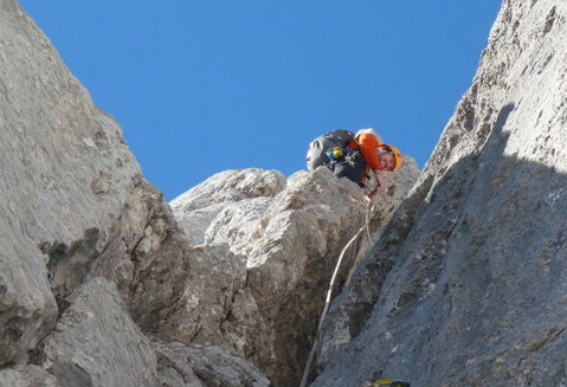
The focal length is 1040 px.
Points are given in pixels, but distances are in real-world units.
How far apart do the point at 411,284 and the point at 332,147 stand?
343 inches

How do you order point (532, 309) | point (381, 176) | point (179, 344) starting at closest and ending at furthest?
point (532, 309) → point (179, 344) → point (381, 176)

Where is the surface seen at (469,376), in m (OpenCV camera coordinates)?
(1.38, 1.36, 7.79)

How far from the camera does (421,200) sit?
46.2 feet

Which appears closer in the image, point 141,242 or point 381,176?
point 141,242

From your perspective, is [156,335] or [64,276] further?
[156,335]

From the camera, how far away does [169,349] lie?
42.6ft

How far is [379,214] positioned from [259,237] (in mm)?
2487

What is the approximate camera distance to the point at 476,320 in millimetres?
8649

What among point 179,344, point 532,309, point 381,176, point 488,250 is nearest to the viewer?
point 532,309

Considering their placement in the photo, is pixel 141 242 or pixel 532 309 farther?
pixel 141 242

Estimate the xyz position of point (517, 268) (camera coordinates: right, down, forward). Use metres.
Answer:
(1.93, 0.61, 8.66)

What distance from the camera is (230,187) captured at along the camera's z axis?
1058 inches

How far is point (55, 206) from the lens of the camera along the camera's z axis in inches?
419

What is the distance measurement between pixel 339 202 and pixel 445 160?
4015 mm

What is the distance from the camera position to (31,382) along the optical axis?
351 inches

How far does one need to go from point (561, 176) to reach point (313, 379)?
521 centimetres

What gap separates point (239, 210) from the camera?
21439 millimetres

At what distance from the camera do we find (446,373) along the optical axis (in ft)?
26.8

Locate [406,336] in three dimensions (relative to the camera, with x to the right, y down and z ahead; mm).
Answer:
(1224, 1425, 10415)

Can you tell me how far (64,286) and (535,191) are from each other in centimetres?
491

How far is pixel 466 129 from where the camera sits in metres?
14.6

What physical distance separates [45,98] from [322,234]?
6477 millimetres
